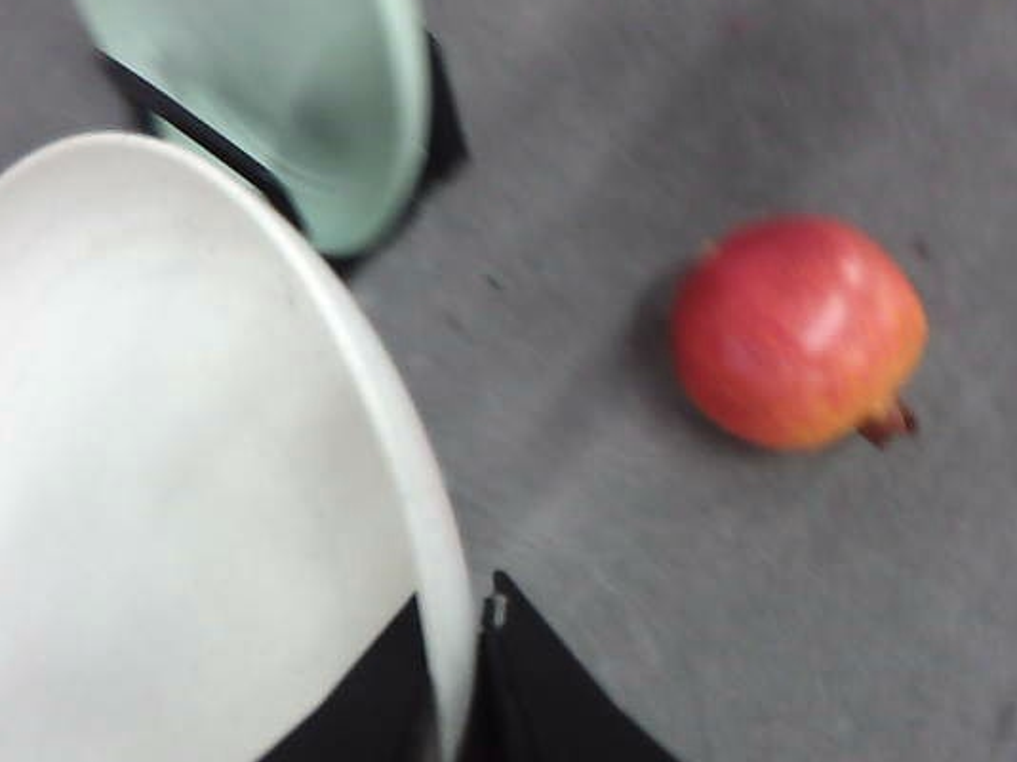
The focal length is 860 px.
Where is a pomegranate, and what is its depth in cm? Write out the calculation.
Location: (798, 328)
Edges: (799, 216), (799, 448)
Size in the image = 448 - 216 = 232 px
True size ≈ 7.7 cm
Distance = focal length × true size / size in the image = 860 × 7.7 / 232 = 28.5 cm
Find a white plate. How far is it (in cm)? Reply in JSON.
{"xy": [151, 500], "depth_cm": 18.1}
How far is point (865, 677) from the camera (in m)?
0.297
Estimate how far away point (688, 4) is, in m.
0.397
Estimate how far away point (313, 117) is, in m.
0.339
